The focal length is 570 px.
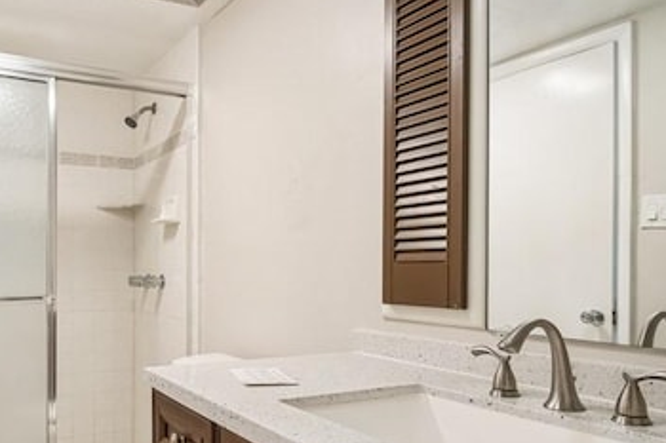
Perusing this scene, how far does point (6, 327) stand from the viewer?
2053 millimetres

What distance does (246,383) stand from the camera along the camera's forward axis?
113cm

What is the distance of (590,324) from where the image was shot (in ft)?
3.82

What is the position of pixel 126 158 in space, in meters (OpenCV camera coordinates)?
(-1.23, -0.37, 3.26)

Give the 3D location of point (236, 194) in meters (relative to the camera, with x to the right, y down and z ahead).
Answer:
(-0.39, -0.10, 2.28)

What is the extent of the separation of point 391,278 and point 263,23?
1161 millimetres

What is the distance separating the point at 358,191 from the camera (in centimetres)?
169

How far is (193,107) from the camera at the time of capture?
2601 mm

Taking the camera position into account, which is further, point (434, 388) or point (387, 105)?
point (387, 105)

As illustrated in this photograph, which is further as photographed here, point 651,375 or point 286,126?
point 286,126

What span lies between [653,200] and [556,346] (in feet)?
0.96

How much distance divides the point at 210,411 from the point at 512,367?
2.08 feet

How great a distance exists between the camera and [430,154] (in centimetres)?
146

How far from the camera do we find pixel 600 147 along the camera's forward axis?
1.18 meters

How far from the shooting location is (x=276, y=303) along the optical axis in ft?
6.53

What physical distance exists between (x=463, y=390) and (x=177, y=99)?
2083mm

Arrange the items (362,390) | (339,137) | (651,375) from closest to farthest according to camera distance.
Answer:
(651,375), (362,390), (339,137)

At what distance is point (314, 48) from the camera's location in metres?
1.91

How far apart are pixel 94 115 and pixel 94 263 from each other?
86cm

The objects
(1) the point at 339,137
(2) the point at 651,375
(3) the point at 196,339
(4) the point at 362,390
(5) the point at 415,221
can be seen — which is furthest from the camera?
(3) the point at 196,339

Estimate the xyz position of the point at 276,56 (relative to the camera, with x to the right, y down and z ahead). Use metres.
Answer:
(-0.21, -0.58, 2.09)

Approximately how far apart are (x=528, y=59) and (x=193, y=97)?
5.45 ft

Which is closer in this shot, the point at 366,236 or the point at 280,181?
the point at 366,236
